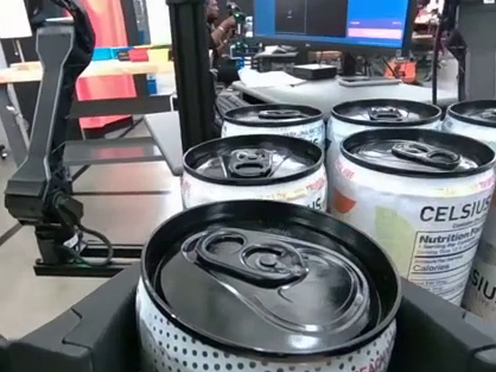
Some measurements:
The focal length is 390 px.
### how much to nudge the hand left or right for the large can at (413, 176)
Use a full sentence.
Lining my fingers up with the large can at (413, 176) takes a sideways move of 5.2 centimeters to the right.

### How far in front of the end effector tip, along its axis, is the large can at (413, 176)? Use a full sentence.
In the gripper's forward direction, the gap from the tips to the large can at (413, 176) measures 2.5 centimeters.

